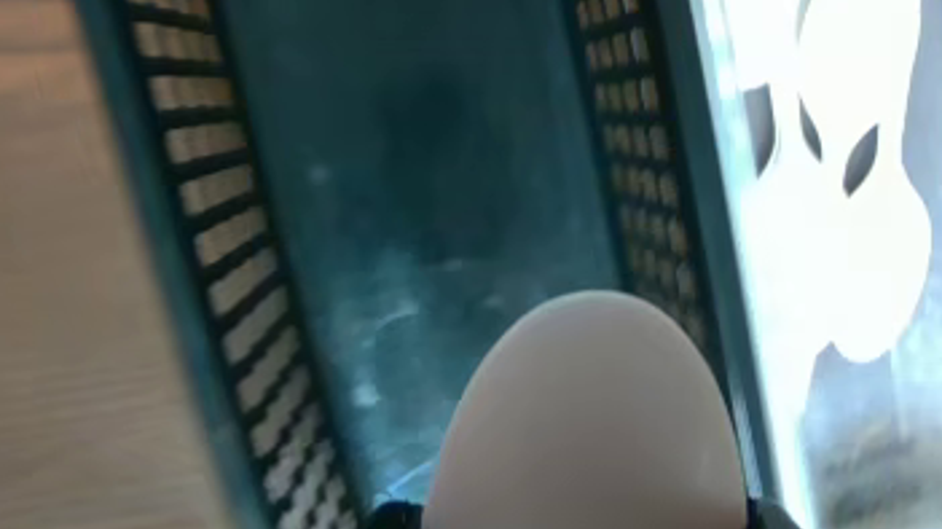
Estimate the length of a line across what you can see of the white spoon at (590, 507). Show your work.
Real size ≈ 3.2 cm
Edges: (428, 507), (744, 507)
Size in the image = 744 - 428 = 316 px
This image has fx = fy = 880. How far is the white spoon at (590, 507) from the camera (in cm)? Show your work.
Depth = focal length × real size / size in the image = 880 × 3.2 / 316 = 8.9 cm
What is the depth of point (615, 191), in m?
0.27
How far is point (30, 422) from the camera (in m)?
0.27
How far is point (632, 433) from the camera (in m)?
0.09
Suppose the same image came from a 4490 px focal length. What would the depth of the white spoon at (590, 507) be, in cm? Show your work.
Depth = focal length × real size / size in the image = 4490 × 3.2 / 316 = 45.5 cm
